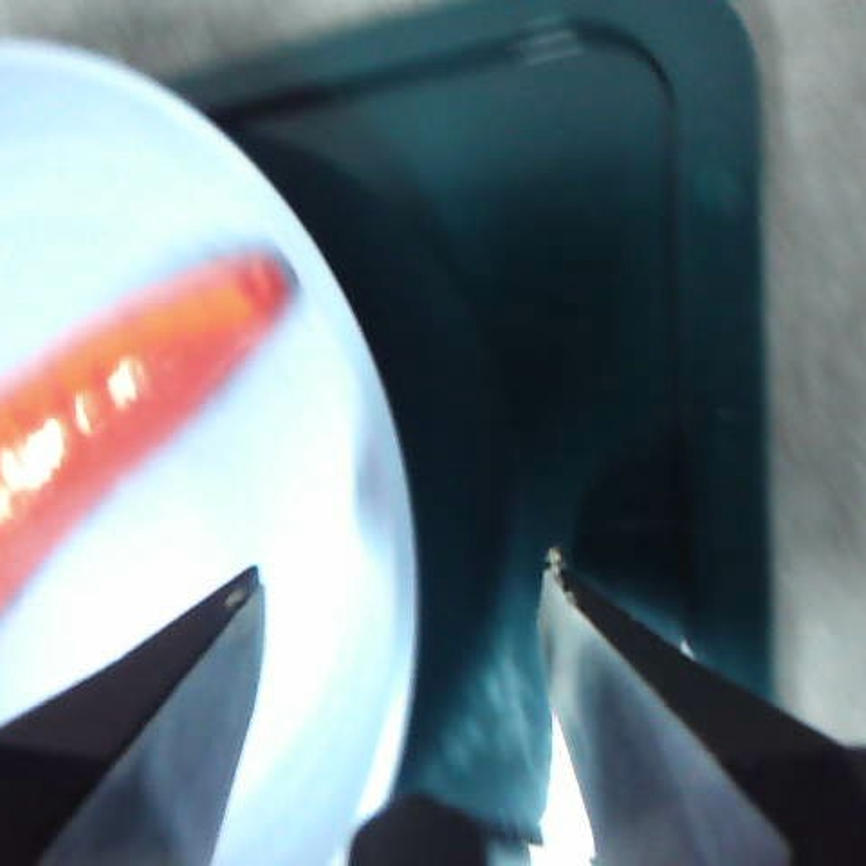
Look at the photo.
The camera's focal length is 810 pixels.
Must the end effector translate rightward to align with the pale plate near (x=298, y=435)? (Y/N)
N

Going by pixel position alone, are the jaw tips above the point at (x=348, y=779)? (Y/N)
Y

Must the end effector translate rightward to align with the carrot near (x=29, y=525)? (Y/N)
N

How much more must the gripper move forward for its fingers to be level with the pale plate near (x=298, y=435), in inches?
Approximately 1.7 in

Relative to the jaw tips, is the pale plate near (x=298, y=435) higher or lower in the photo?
Higher

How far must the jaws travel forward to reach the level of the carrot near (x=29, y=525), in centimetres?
Approximately 4.2 cm

